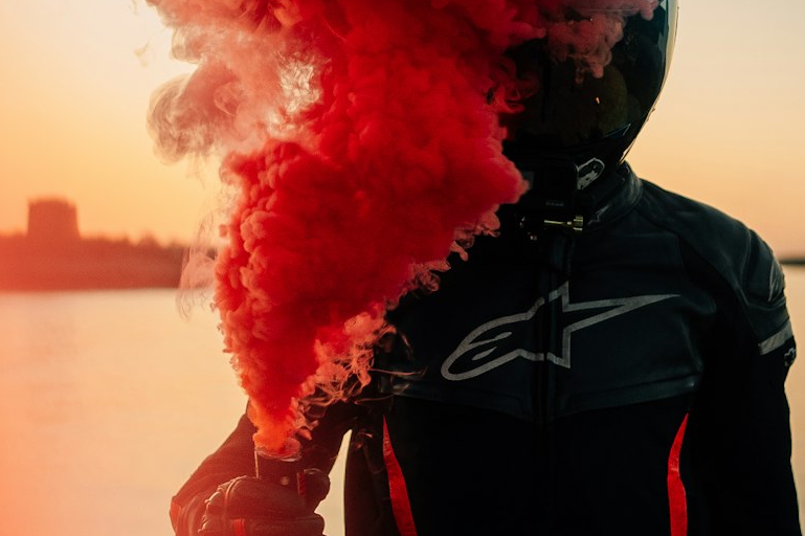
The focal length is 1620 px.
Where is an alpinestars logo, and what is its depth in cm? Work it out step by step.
Pixel: (520, 332)
Edge pixels: (442, 366), (672, 295)
Size in pixels = √((672 - 442)² + (366 - 295)²) = 241 px
Actual size ≈ 22.4 cm
Depth = focal length · actual size / size in pixels = 1620 · 22.4 / 241 = 150.6 cm
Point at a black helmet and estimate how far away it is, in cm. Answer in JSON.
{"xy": [604, 79], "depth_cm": 153.9}
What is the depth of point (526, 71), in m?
1.493
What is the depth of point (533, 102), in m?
1.513
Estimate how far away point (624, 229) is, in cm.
158.2
